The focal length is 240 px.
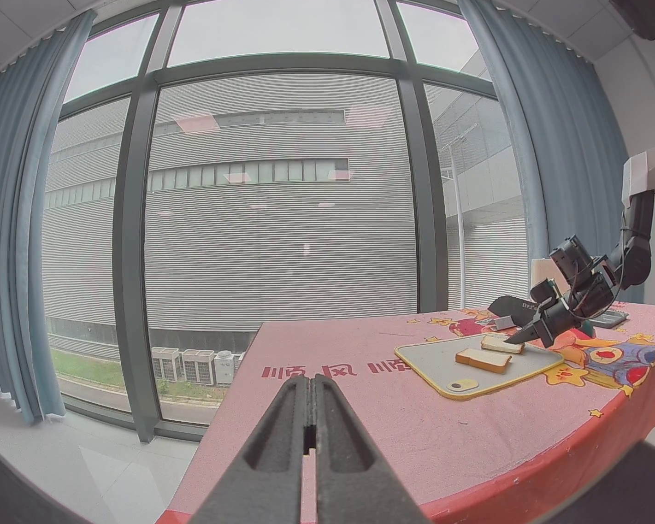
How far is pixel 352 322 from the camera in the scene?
2.192ft

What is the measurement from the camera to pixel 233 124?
3.560 ft

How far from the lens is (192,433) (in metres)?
0.989

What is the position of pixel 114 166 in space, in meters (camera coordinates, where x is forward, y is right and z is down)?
(0.956, -1.153, -0.527)

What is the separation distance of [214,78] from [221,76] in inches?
1.58

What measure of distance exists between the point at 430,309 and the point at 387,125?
0.980 metres

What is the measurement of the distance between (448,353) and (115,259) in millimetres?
1279

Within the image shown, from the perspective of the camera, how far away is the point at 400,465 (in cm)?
16.6

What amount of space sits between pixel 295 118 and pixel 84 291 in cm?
152.3

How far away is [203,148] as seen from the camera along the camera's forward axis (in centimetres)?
106.9

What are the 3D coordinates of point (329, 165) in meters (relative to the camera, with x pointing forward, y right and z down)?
(1.152, 0.017, -0.483)

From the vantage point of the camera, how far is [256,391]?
294 mm

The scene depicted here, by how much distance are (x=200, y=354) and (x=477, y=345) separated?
3.892 ft

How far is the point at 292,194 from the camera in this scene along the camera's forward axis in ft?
3.706

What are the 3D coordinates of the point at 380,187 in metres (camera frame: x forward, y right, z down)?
(1.186, 0.273, -0.374)

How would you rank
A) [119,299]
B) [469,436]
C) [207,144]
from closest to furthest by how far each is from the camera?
[469,436] < [119,299] < [207,144]

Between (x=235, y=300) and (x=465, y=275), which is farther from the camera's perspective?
(x=465, y=275)

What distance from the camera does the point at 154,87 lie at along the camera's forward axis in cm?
97.1

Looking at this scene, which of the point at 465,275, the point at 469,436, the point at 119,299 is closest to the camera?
the point at 469,436

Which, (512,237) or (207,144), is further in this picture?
(512,237)

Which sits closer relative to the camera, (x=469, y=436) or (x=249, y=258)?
(x=469, y=436)

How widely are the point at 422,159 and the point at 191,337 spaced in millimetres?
1452

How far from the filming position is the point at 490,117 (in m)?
1.227
